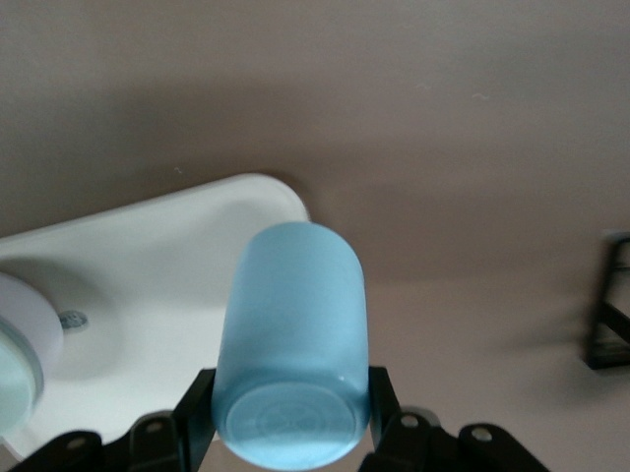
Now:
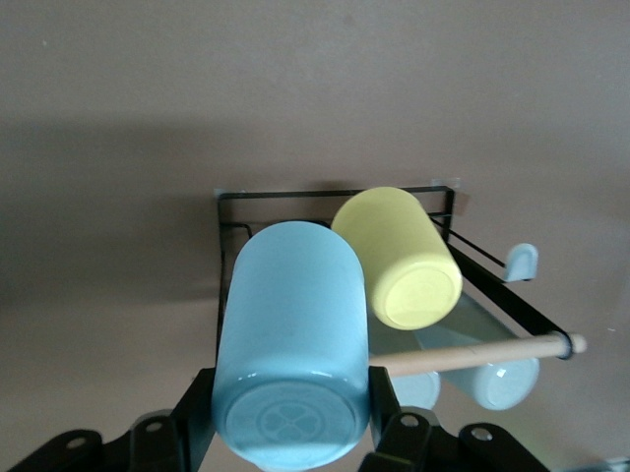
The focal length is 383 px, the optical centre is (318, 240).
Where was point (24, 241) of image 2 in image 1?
[404, 299]
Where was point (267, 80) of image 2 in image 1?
out of view
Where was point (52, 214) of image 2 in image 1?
[438, 271]
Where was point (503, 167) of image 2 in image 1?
out of view
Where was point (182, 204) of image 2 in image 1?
[570, 249]
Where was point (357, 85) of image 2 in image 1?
out of view
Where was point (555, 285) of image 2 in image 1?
out of view
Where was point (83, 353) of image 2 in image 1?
[429, 402]
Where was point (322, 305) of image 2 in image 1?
moved
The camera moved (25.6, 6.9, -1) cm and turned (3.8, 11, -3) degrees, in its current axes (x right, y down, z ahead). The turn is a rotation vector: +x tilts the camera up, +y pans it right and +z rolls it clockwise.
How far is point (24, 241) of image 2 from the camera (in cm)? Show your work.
Same point in image 1: (404, 299)
Lens distortion: small
Corrected for the turn = (404, 299) rotated by (-3.8, -11, 3) degrees = (326, 326)
Disparity in x = 326 − 24 = 302 px
Pixels from centre = 326 − 318 = 8 px
Depth = (focal length × move right − pixels from centre × move ahead) ÷ disparity = (383 × 25.6 − 8 × (-1)) ÷ 302 = (9804.8 − (-8)) ÷ 302 = 9812.8 ÷ 302 = 32.5 cm
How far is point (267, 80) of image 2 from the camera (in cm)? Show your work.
Same point in image 1: out of view, so can't triangulate
Estimated depth ≈ 31.4 cm
